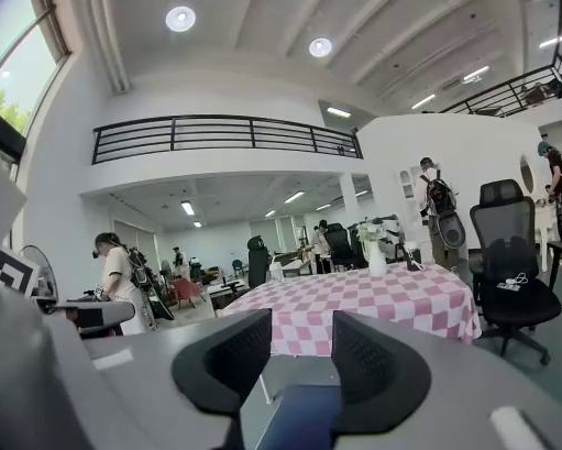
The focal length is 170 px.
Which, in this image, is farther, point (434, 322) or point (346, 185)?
point (346, 185)

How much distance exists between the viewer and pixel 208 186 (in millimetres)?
3632

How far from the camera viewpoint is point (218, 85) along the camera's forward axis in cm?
315.4

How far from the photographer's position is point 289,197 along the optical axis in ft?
17.727

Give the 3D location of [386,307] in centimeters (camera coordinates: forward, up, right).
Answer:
(49.7, -30.6, 38.5)

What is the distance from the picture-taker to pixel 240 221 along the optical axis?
6.945 m

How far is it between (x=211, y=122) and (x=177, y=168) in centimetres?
126.3

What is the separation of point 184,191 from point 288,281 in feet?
11.741

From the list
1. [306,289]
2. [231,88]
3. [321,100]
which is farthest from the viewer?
[321,100]

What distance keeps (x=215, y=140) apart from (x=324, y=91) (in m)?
3.634

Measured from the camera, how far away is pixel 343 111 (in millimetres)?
4631

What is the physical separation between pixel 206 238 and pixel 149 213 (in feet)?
7.709

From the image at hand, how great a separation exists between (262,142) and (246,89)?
1.580 m

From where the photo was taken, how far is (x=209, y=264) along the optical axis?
6235 millimetres

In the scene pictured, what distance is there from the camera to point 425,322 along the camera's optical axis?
422mm

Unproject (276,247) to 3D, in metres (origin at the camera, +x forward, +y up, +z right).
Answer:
(6.939, -0.923, -0.193)

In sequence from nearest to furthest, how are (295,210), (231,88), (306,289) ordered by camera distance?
(306,289), (231,88), (295,210)

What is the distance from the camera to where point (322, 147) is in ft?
12.818

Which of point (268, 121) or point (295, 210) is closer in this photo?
point (268, 121)

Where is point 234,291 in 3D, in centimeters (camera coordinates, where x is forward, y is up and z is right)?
(205.1, -85.2, -61.3)

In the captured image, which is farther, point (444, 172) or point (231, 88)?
point (231, 88)

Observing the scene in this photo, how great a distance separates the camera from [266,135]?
3.413 m

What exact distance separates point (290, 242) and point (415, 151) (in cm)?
517.5
